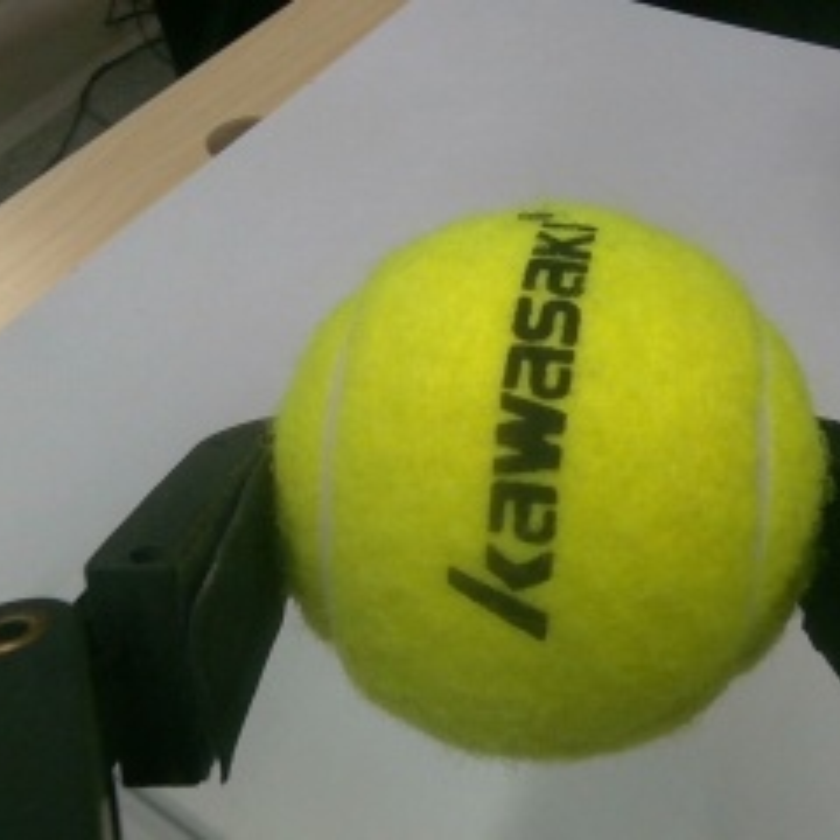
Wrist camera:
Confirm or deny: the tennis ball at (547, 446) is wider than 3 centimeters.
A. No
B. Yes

B

